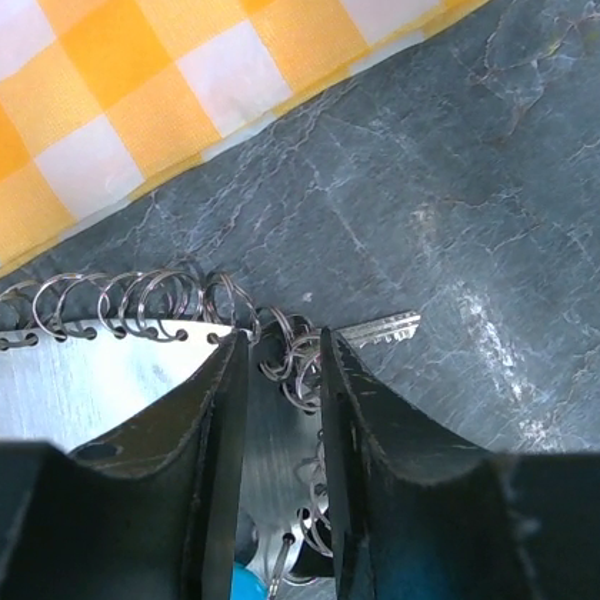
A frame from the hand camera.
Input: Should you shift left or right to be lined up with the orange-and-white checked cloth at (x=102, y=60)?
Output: left
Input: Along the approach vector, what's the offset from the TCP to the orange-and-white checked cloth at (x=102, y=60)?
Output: 72 millimetres
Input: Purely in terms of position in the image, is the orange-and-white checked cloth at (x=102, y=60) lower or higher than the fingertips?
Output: higher
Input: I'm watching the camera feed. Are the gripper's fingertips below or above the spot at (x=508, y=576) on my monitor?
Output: above
